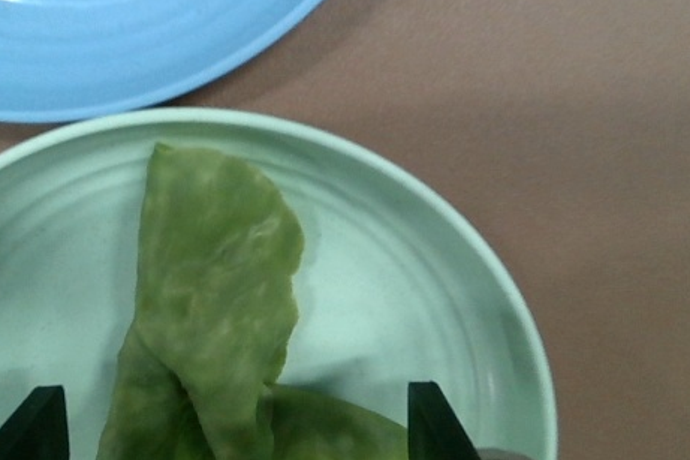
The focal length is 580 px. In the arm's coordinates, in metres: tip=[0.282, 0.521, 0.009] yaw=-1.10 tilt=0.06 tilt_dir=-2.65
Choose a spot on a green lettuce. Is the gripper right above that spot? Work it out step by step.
Green lettuce: at (202, 433)
Going straight down, the gripper lands at: (239, 391)
Offset right in the picture ≈ -0.010 m
Offset up in the picture ≈ -0.006 m
Picture right, in the arm's axes = (cos(yaw), sin(yaw)) = (cos(-1.10), sin(-1.10)) = (0.454, -0.891)
Picture up, in the arm's axes = (-sin(yaw), cos(yaw)) = (0.891, 0.454)
Move = offset right · picture right + offset up · picture up = -0.010 · (0.454, -0.891) + (-0.006) · (0.891, 0.454) = (-0.010, 0.006) m
Goal = tip + move = (0.282, 0.521) + (-0.010, 0.006) = (0.272, 0.527) m
Distance to move = √((-0.010)² + 0.006²) = 0.012 m
Lined up (within 0.02 m)? 0.012 < 0.02, so yes
